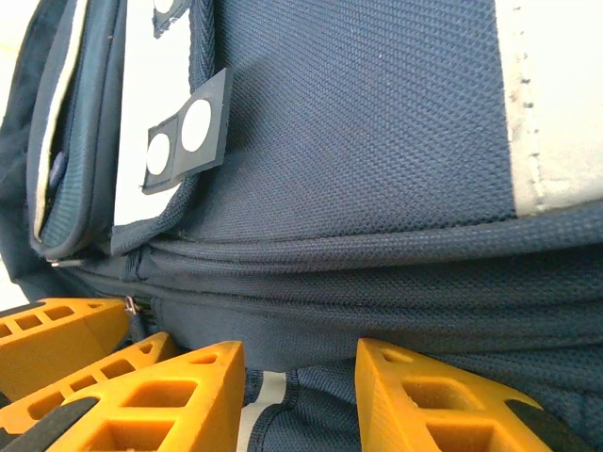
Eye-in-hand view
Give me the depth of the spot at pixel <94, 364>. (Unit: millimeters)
~138 mm.

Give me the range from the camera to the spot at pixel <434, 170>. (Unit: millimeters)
~61 mm.

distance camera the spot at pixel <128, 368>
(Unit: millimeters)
~142 mm.

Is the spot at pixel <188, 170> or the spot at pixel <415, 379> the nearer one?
The spot at pixel <415, 379>.

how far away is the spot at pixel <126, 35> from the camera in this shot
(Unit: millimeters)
~156 mm.

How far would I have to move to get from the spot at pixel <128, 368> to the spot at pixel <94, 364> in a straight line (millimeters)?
~12 mm.

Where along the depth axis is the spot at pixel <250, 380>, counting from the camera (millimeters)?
~122 mm.

